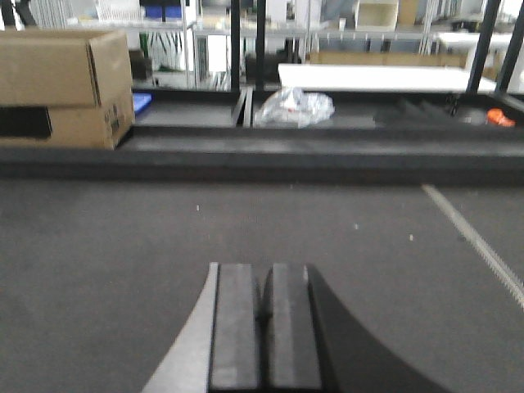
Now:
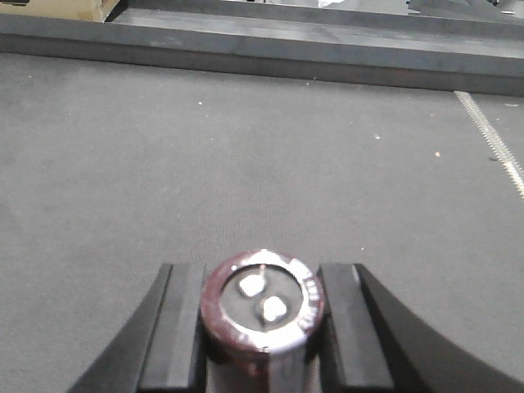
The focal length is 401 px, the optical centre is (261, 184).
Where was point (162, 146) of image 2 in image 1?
[164, 246]
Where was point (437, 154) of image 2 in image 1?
[411, 237]
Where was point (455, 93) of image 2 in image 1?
[422, 187]
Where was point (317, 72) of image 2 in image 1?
[298, 177]
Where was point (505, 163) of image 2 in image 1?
[473, 241]
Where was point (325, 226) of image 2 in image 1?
hidden
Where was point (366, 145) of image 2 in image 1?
[346, 233]
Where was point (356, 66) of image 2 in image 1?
[331, 170]
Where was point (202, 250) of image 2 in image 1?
hidden
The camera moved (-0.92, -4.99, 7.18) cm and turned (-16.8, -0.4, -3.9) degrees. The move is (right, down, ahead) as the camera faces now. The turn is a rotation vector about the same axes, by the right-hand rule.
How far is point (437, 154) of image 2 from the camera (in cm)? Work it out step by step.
Match in image 1: (411, 237)
Lens distortion: small
Without the rotation = (411, 237) rotated by (16.8, 0.4, 3.9) degrees = (414, 129)
Parallax in y = 129 - 154 = -25 px
Pixels from centre = 129 - 184 = -55 px
Depth = (focal length * move down - pixels from centre * move ahead) / parallax = (401 * (-4.99) - (-55) * 7.18) / (-25) = (-2000.99 - (-394.9)) / (-25) = -1606.09 / (-25) = 64.2 cm
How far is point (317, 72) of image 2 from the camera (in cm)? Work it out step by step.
Match in image 1: (298, 177)
Lens distortion: small
Without the rotation = (298, 177) rotated by (16.8, 0.4, 3.9) degrees = (307, 58)
Parallax in y = 58 - 72 = -14 px
Pixels from centre = 58 - 184 = -126 px
Depth = (focal length * move down - pixels from centre * move ahead) / parallax = (401 * (-4.99) - (-126) * 7.18) / (-14) = (-2000.99 - (-904.68)) / (-14) = -1096.31 / (-14) = 78.3 cm
